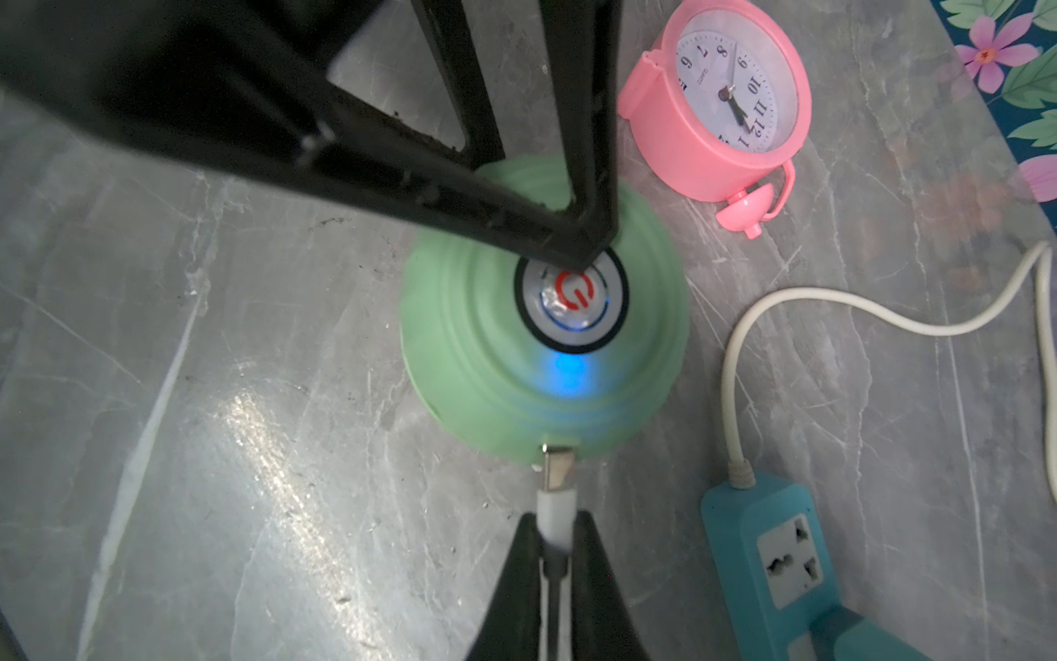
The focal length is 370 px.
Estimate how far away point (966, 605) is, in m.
0.254
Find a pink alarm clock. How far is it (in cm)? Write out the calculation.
Position in the image: (713, 102)
Edge pixels: (652, 50), (791, 156)
Apparent size = √((791 - 652)² + (156 - 50)²) = 175 px
Actual size ≈ 9.6 cm
Distance = focal length · actual size / apparent size = 370 · 9.6 / 175 = 20.3 cm
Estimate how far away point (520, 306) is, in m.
0.088
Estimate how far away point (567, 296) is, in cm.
9.0
